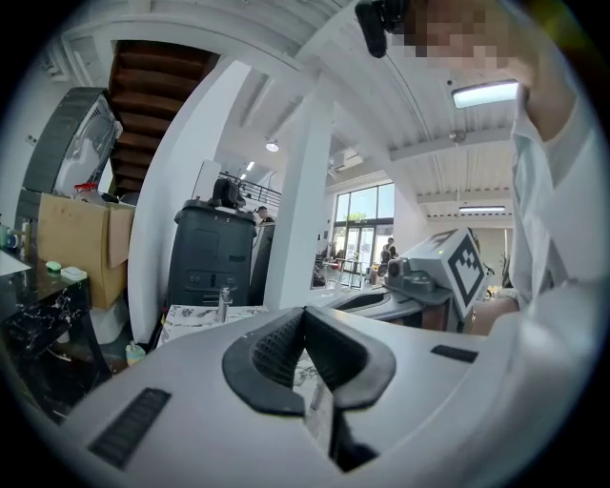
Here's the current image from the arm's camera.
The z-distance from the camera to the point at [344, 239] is 6.59 m.
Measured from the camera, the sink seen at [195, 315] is 0.49 m away.
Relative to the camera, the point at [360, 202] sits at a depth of 6.46 m.
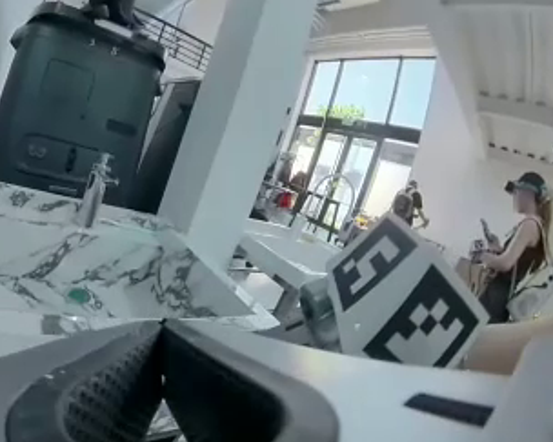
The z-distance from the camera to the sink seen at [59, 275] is 0.45 m.
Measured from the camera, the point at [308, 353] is 0.09 m away.
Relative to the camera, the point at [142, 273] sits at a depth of 0.60 m.
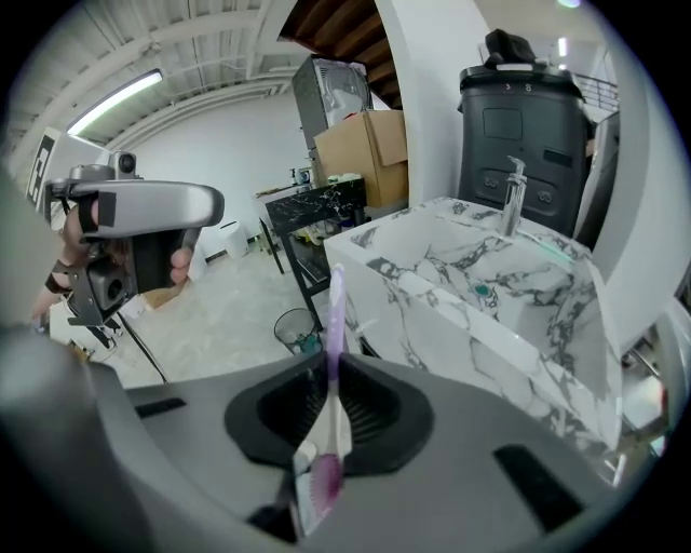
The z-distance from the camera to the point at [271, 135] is 2.20 m.
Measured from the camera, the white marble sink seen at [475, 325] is 0.11 m away.
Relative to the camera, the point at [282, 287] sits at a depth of 1.62 m.
